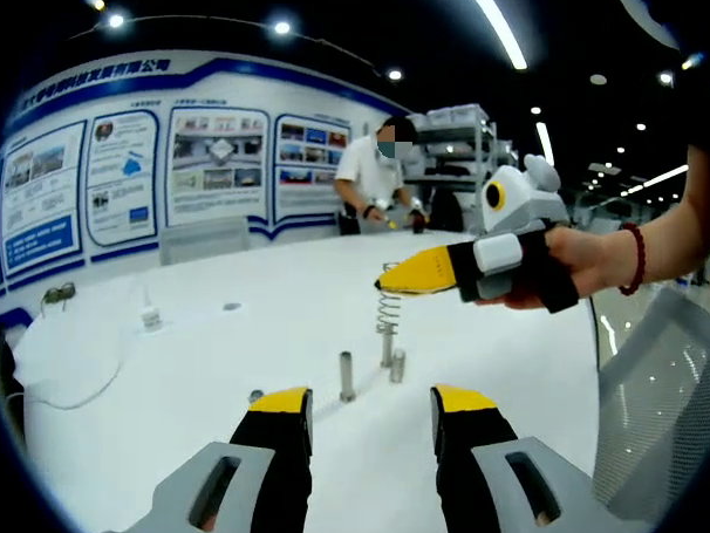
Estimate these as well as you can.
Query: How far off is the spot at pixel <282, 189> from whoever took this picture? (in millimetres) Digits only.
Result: 2280
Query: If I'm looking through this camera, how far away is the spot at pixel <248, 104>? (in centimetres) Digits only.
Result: 179.2
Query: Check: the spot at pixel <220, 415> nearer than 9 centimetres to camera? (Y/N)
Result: N
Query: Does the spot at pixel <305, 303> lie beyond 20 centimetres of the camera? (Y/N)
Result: Y
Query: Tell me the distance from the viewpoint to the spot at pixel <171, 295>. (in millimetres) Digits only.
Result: 496
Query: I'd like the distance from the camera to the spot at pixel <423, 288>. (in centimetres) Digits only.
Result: 15.3
